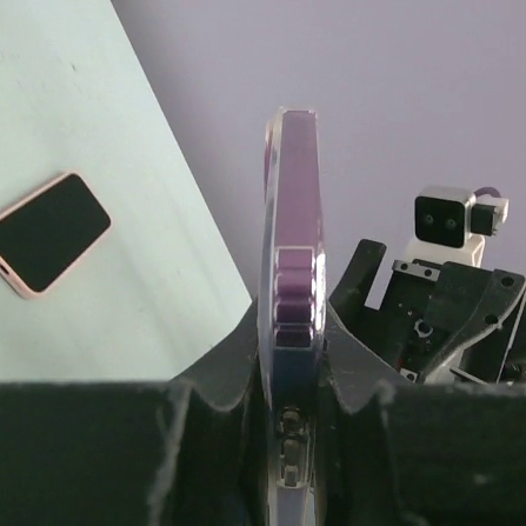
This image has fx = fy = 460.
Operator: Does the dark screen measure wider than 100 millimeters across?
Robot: Nope.
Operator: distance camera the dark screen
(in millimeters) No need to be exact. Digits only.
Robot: 426
